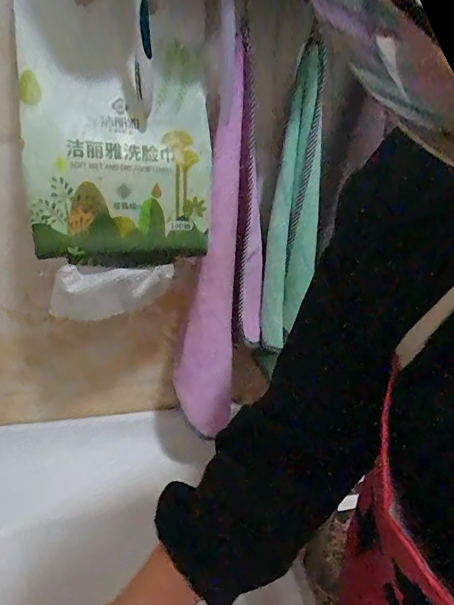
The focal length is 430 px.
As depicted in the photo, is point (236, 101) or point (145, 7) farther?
point (236, 101)

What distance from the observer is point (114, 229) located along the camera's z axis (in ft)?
1.297

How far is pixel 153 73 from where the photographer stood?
0.367m

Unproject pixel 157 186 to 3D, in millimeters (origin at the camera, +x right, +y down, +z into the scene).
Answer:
(-60, -98, 388)

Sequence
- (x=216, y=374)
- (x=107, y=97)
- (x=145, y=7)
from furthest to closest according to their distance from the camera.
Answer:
(x=216, y=374) > (x=107, y=97) > (x=145, y=7)

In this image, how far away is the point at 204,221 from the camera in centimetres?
41.6

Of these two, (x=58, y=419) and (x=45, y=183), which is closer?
(x=45, y=183)

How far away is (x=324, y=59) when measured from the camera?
0.431m

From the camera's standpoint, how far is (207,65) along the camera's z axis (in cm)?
38.9

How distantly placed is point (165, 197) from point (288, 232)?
0.502 feet

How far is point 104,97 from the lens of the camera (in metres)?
0.377

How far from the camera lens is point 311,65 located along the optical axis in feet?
1.432

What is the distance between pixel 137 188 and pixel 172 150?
44 mm

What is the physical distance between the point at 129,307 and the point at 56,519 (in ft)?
0.969

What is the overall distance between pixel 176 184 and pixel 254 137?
0.107 metres

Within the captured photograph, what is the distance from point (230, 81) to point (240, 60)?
19mm

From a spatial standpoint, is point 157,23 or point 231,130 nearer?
point 157,23

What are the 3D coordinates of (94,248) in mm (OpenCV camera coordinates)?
(-119, -47, 399)

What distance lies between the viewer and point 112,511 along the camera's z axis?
536 mm

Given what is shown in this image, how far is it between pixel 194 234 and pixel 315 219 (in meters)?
0.145

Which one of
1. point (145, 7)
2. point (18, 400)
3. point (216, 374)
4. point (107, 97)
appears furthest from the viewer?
point (18, 400)

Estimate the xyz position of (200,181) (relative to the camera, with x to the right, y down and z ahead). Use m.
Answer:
(-0.024, -0.106, 0.403)

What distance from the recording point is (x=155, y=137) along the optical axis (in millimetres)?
387
